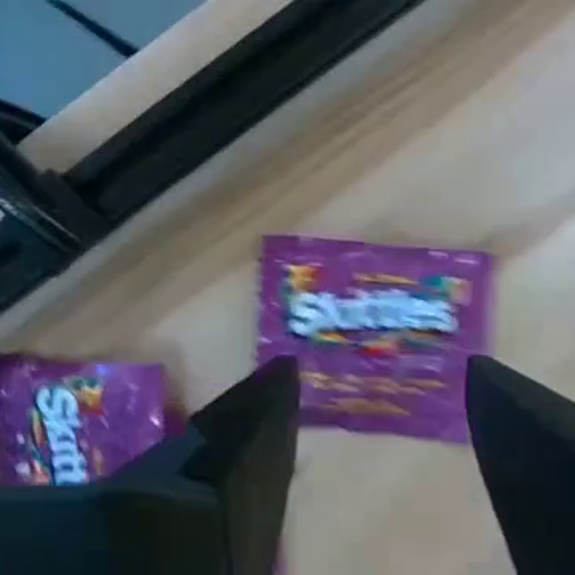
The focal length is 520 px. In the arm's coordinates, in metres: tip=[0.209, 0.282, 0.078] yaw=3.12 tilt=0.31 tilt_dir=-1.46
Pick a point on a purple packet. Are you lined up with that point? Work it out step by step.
Purple packet: at (372, 309)
Going straight down, the gripper lands at: (380, 335)
Gap right in the picture ≈ -0.003 m
Gap up in the picture ≈ 0.009 m
Picture right, in the arm's axes = (cos(yaw), sin(yaw)) = (cos(3.12), sin(3.12)) = (-1.000, 0.022)
Picture up, in the arm's axes = (-sin(yaw), cos(yaw)) = (-0.022, -1.000)
Move = gap right · picture right + gap up · picture up = -0.003 · (-1.000, 0.022) + 0.009 · (-0.022, -1.000) = (0.003, -0.009) m
Goal = tip + move = (0.209, 0.282) + (0.003, -0.009) = (0.212, 0.273) m
Length of the move = √(0.003² + (-0.009)²) = 0.009 m
Lined up (within 0.02 m)? 0.009 < 0.02, so yes
